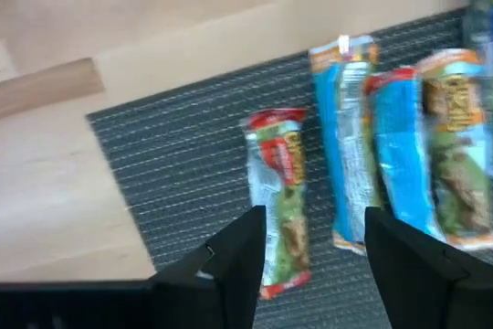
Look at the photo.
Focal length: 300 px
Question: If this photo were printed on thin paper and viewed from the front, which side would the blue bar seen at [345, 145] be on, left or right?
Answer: right

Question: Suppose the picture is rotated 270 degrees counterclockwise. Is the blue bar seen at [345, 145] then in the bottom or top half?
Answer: bottom

